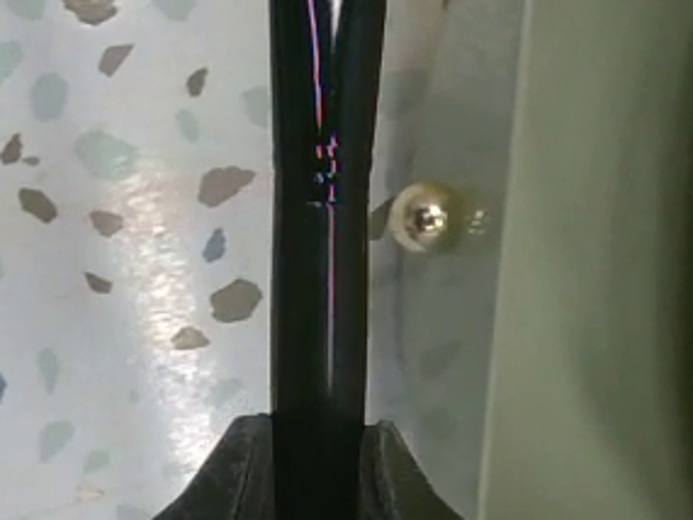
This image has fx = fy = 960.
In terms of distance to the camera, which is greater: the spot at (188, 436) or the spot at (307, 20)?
the spot at (188, 436)
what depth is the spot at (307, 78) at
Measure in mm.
approx. 134 millimetres
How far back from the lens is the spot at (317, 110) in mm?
approx. 134 millimetres
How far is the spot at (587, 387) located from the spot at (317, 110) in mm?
approx. 243 millimetres
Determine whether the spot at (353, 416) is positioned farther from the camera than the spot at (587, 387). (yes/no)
no
